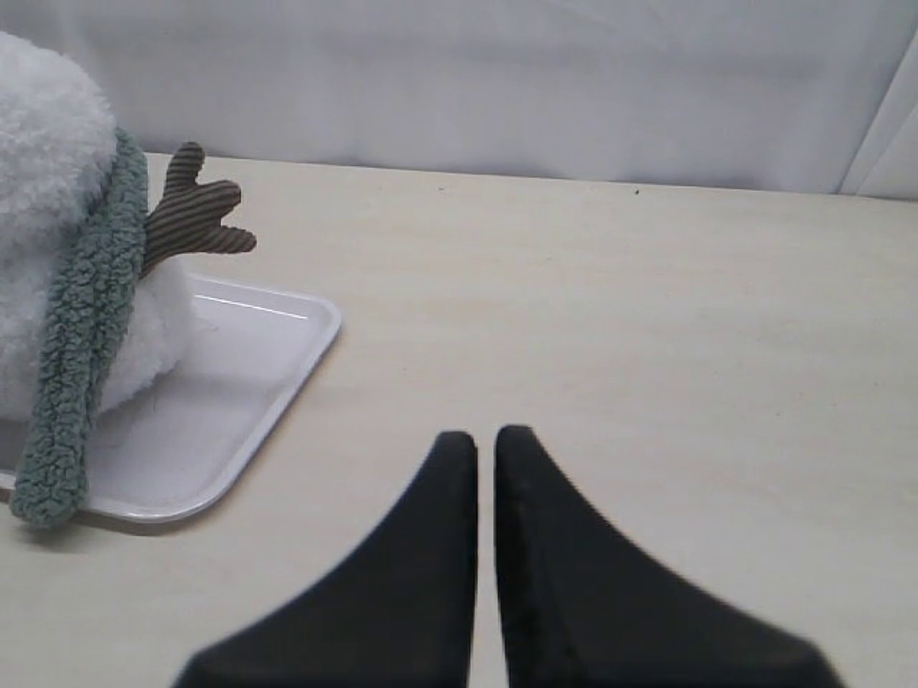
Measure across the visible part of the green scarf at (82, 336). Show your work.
True span ≈ 18.8 cm
Edge pixels: (43, 526), (126, 133)
Span in pixels = √((126 − 43)² + (526 − 133)²) = 402 px
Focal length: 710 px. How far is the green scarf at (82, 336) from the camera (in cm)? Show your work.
Distance = focal length × true span / span in pixels = 710 × 18.8 / 402 = 33.2 cm
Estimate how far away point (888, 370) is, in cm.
47.1
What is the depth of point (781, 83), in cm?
64.5
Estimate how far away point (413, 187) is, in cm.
67.4
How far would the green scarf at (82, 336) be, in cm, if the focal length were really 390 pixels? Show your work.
Distance = focal length × true span / span in pixels = 390 × 18.8 / 402 = 18.2 cm
